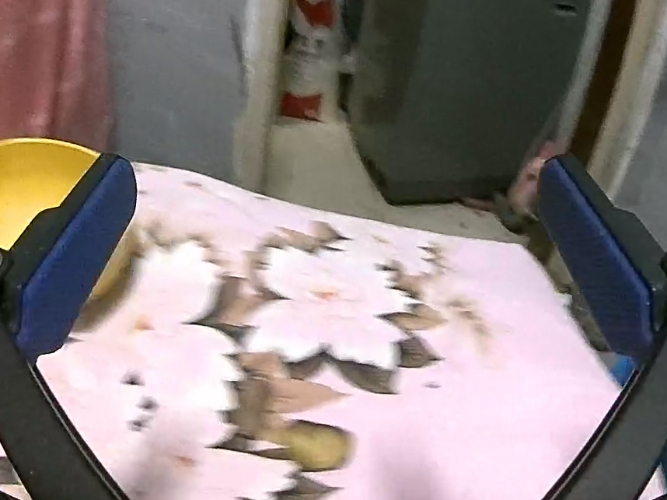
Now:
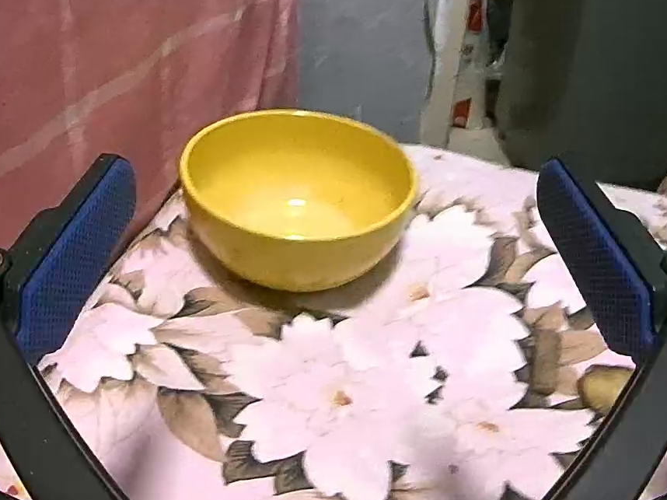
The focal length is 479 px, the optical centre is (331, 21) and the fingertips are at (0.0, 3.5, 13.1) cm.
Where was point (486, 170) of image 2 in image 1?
[240, 200]
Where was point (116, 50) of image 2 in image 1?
out of view
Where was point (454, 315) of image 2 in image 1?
[170, 349]
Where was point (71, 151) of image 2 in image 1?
out of view
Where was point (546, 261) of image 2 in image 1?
[271, 306]
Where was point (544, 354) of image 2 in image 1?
[252, 399]
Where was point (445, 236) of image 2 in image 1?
[175, 270]
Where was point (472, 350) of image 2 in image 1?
[183, 385]
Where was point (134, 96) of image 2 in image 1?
out of view
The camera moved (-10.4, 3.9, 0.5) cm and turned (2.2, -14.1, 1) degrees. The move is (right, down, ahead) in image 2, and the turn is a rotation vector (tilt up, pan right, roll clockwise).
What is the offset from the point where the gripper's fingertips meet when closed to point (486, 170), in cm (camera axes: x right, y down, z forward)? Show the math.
Same point in image 1: (240, 200)
Lens distortion: too large to triangulate
Depth ≈ 35.1 cm
Right of the camera ≈ 12.2 cm
Down from the camera ≈ 11.7 cm
From the fingertips = (right, down, depth) − fingertips = (12.2, 11.7, 35.1) − (0.0, 3.5, 13.1) = (12.2, 8.2, 22.0) cm
Between the fingers? no
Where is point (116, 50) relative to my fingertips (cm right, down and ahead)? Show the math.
Same point in image 1: out of view, so can't triangulate
Depth ≈ 22.4 cm
Right of the camera ≈ -10.8 cm
Down from the camera ≈ 1.5 cm
From the fingertips = (right, down, depth) − fingertips = (-10.8, 1.5, 22.4) − (0.0, 3.5, 13.1) = (-10.8, -2.0, 9.3) cm
Between the fingers? no
